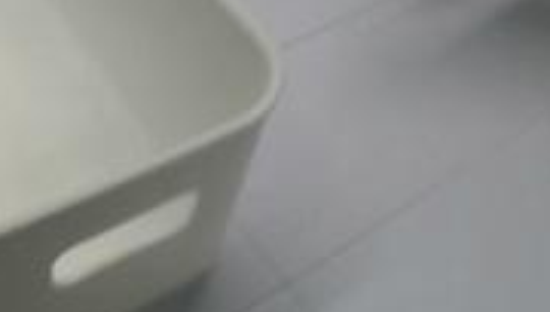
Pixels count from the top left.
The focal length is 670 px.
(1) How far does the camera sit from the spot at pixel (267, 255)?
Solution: 23.8 centimetres
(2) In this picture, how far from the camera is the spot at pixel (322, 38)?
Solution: 30.9 centimetres
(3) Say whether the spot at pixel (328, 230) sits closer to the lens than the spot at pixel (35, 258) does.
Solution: No
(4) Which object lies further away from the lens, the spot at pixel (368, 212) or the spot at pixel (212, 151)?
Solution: The spot at pixel (368, 212)
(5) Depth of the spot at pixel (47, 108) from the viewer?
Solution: 25.8 centimetres
